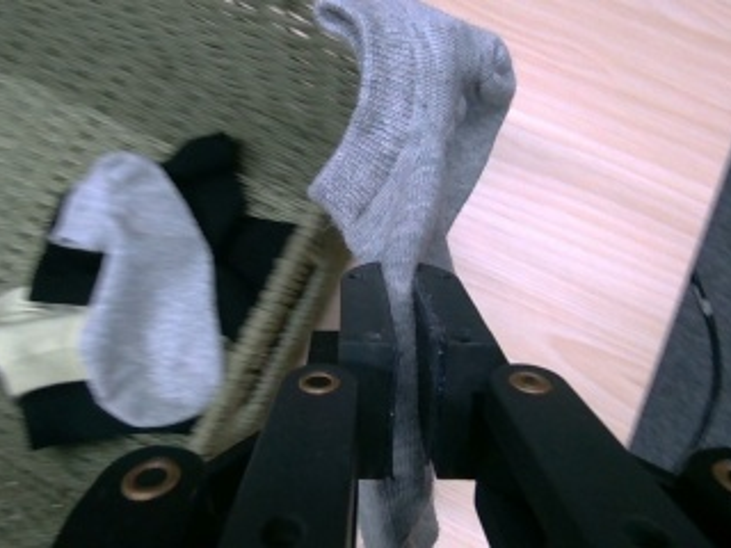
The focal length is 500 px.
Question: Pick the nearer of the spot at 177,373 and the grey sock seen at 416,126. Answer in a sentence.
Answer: When the spot at 177,373 and the grey sock seen at 416,126 are compared by distance to the camera, the closer is the grey sock seen at 416,126.

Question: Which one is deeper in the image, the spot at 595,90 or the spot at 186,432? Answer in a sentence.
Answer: As for the spot at 186,432 and the spot at 595,90, the farther away is the spot at 595,90.

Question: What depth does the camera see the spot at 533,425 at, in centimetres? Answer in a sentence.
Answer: The image puts the spot at 533,425 at a depth of 6.3 cm.

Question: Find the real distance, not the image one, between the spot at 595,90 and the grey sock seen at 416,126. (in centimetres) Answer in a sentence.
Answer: Going straight from the spot at 595,90 to the grey sock seen at 416,126 covers 24.4 cm.

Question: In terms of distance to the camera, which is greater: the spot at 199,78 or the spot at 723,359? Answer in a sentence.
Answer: Out of the spot at 199,78 and the spot at 723,359, the one further from the camera is the spot at 723,359.

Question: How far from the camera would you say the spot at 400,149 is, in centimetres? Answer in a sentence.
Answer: The spot at 400,149 sits 12.3 cm from the camera.

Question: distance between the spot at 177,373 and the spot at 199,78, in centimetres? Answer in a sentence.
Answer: The estimated distance from the spot at 199,78 to the spot at 177,373 is 18.7 cm.

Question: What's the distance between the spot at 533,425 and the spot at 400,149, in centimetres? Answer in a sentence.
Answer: The spot at 533,425 and the spot at 400,149 sit about 7.9 cm from each other.

